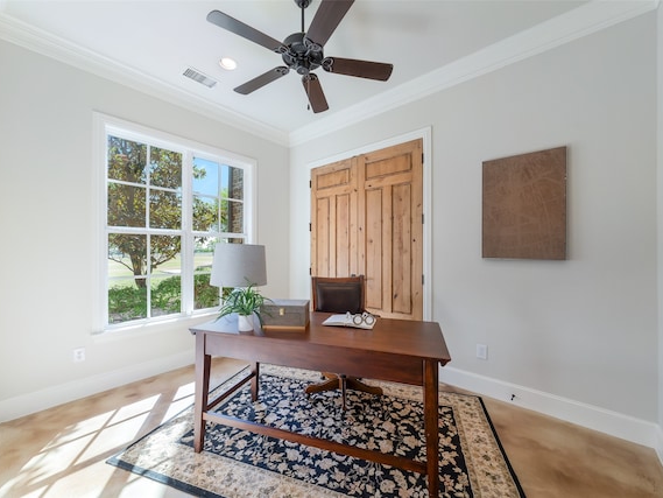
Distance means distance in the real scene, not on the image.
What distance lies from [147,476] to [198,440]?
0.89 feet

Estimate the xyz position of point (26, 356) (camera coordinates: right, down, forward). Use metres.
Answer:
(-2.28, 0.80, 2.08)

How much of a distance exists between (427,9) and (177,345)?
362 cm

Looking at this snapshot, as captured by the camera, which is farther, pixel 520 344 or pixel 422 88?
pixel 422 88

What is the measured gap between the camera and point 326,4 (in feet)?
4.65

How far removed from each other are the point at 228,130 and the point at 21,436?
3183mm

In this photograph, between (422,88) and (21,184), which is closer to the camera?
(21,184)

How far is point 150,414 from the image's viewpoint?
2088 millimetres

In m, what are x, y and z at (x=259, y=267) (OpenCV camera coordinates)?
(-0.48, 0.12, 1.87)

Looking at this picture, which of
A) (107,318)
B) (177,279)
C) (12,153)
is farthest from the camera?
(177,279)

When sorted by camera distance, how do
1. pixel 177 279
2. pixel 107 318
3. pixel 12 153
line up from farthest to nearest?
1. pixel 177 279
2. pixel 107 318
3. pixel 12 153

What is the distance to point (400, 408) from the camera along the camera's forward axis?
2.15 meters

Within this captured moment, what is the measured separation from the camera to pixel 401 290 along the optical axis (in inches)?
115

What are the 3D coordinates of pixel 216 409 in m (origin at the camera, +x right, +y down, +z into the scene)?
(-0.88, 1.22, 2.15)

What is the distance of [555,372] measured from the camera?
83.5 inches

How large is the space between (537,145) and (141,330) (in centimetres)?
375

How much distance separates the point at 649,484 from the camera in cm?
150

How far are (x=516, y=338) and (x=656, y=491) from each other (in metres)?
0.98

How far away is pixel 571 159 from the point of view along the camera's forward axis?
2.07 metres

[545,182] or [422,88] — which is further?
[422,88]

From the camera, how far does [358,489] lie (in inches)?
56.5

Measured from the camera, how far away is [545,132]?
2171mm

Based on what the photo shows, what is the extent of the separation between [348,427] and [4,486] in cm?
185
